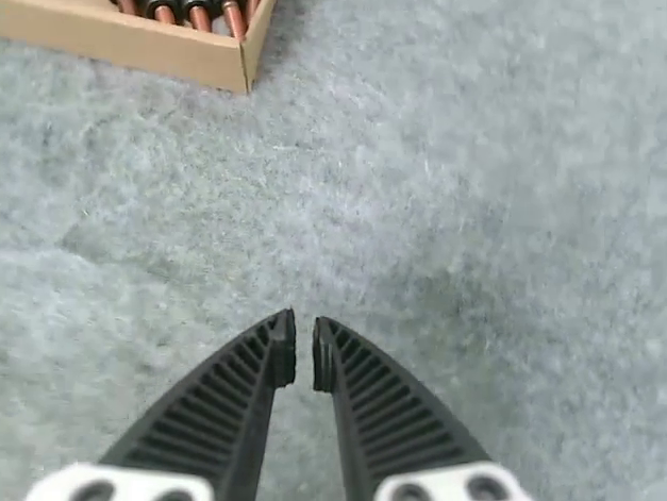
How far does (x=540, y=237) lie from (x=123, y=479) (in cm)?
23.4

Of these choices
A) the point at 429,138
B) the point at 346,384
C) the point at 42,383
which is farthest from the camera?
the point at 429,138

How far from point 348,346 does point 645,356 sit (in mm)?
199

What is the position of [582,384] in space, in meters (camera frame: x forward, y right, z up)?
(0.234, 0.122, -0.066)

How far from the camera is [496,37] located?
0.291 meters

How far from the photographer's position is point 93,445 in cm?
20.9

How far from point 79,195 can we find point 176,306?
0.077 meters

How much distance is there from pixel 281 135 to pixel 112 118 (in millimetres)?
89

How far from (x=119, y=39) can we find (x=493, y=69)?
0.677 ft

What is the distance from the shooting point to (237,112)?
264mm

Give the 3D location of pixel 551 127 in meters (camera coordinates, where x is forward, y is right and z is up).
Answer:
(0.275, 0.126, 0.071)

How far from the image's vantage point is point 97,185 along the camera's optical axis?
245 mm

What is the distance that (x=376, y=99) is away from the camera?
0.273 m

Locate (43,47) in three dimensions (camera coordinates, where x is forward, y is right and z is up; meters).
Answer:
(0.265, -0.159, 0.111)

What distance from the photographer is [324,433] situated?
218 mm

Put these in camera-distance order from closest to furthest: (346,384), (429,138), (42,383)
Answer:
(346,384) → (42,383) → (429,138)

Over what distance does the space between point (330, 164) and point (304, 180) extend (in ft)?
0.055

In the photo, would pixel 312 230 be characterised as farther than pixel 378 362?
Yes

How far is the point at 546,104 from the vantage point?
0.280 meters

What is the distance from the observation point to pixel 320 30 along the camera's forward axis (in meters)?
0.284

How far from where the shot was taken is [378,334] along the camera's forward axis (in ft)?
0.767

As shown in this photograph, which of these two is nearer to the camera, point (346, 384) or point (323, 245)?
point (346, 384)

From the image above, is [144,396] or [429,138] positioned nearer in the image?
[144,396]
